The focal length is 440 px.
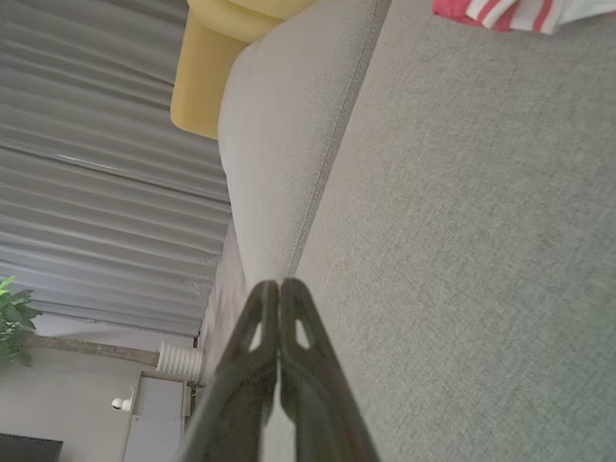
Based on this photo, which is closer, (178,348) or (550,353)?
(550,353)

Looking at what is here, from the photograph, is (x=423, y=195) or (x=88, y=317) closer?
(x=423, y=195)

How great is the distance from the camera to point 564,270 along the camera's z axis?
0.154 metres

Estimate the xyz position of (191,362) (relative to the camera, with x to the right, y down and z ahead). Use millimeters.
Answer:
(-935, 1054, 3437)

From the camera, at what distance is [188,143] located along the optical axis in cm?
359.5

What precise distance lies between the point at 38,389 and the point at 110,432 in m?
0.670

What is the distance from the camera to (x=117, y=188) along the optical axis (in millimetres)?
3605

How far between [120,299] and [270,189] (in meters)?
3.710

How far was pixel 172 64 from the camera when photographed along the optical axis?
3.373m

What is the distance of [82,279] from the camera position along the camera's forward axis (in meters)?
3.815

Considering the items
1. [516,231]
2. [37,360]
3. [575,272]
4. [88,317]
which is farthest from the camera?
[88,317]

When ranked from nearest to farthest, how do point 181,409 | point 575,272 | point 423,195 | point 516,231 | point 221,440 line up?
point 221,440, point 575,272, point 516,231, point 423,195, point 181,409

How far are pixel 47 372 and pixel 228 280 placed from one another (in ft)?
5.144

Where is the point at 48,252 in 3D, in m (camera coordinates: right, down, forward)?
(-2.240, 0.180, 3.667)

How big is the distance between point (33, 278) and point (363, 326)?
4.255 metres

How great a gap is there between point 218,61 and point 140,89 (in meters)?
1.072

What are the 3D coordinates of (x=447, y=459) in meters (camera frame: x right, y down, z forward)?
(0.056, 0.093, 0.178)

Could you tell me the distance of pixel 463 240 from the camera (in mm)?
203

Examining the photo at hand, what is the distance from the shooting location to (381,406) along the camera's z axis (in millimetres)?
225

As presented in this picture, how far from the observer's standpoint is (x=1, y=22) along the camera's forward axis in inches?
119.62

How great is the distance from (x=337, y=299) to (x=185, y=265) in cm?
384.4

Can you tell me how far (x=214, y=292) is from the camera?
3.815 meters

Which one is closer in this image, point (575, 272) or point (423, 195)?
point (575, 272)
